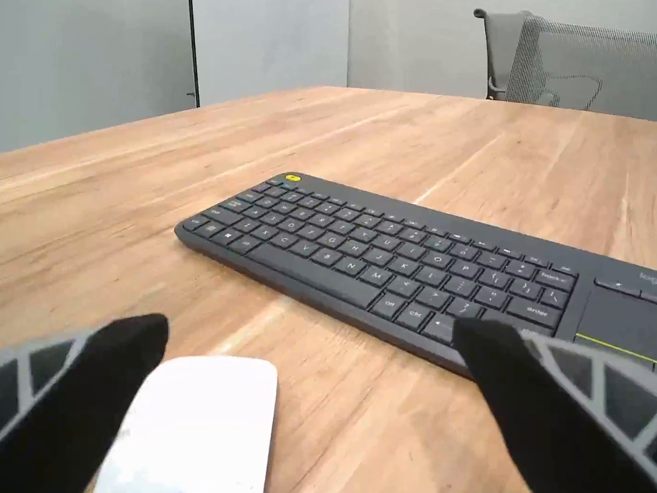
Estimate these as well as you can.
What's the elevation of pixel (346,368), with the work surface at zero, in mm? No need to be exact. roughly 0 mm
